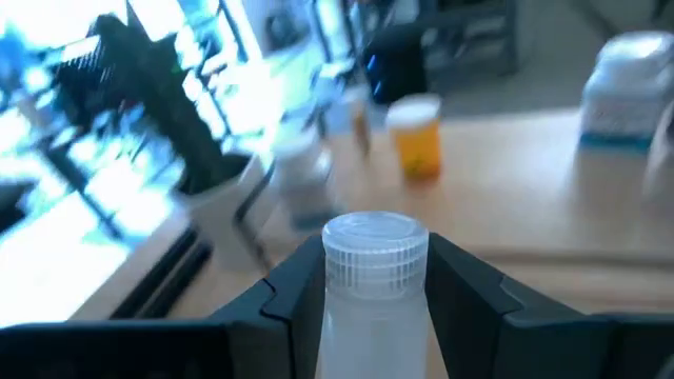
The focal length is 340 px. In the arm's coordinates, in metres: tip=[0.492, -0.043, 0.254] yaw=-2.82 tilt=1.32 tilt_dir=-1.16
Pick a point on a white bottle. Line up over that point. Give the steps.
White bottle: pixel (375, 241)
Where the gripper would land: (376, 248)
Offset right in the image ≈ 0.002 m
Offset up in the image ≈ -0.008 m (as if seen from straight overhead; perspective puts the point's pixel above the landing spot)
Image right, in the arm's axes = (cos(yaw), sin(yaw)) = (cos(-2.82), sin(-2.82)) = (-0.949, -0.316)
Image up, in the arm's axes = (-sin(yaw), cos(yaw)) = (0.316, -0.949)
Move = offset right · image right + offset up · image up = 0.002 · (-0.949, -0.316) + (-0.008) · (0.316, -0.949) = (-0.004, 0.007) m
New position = tip + move = (0.492, -0.043) + (-0.004, 0.007) = (0.488, -0.036) m
Distance to move = √((-0.004)² + 0.007²) = 0.008 m
Lined up already (within 0.02 m)? 0.008 < 0.02, so yes
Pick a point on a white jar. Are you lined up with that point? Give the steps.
White jar: pixel (628, 87)
Where the gripper would land: (376, 248)
Offset right in the image ≈ 0.183 m
Offset up in the image ≈ 0.164 m
Image right, in the arm's axes = (cos(yaw), sin(yaw)) = (cos(-2.82), sin(-2.82)) = (-0.949, -0.316)
Image up, in the arm's axes = (-sin(yaw), cos(yaw)) = (0.316, -0.949)
Move = offset right · image right + offset up · image up = 0.183 · (-0.949, -0.316) + 0.164 · (0.316, -0.949) = (-0.122, -0.213) m
New position = tip + move = (0.492, -0.043) + (-0.122, -0.213) = (0.370, -0.256) m
Distance to move = √((-0.122)² + (-0.213)²) = 0.245 m
Lined up (within 0.02 m)? 0.245 ≥ 0.02, so no
